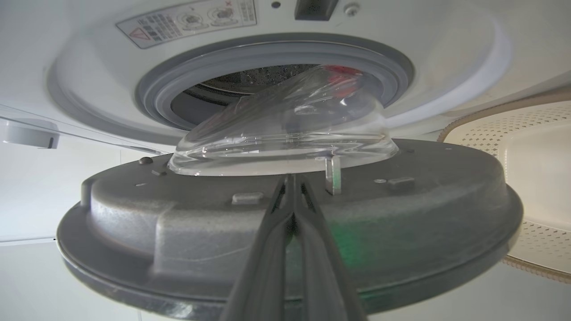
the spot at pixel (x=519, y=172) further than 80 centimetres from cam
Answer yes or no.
No
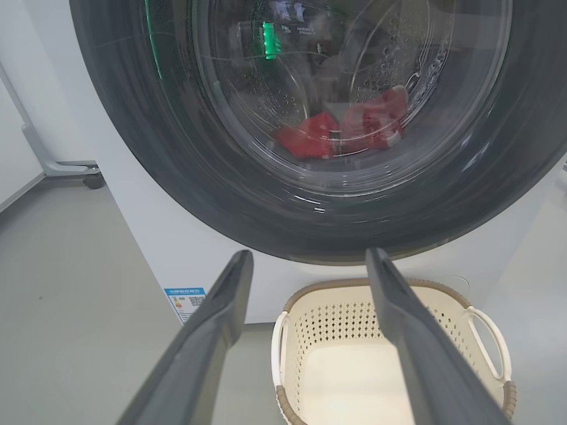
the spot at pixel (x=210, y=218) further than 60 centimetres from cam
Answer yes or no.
No
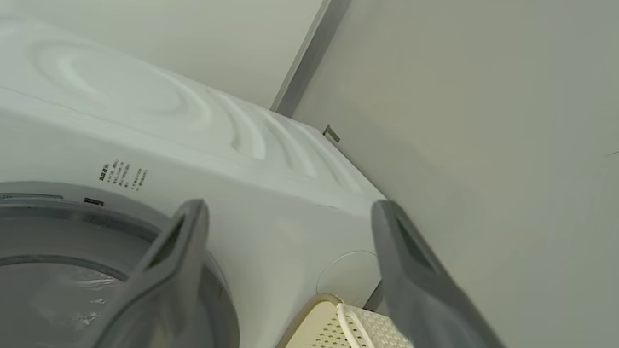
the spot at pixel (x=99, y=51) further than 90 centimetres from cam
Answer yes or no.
No
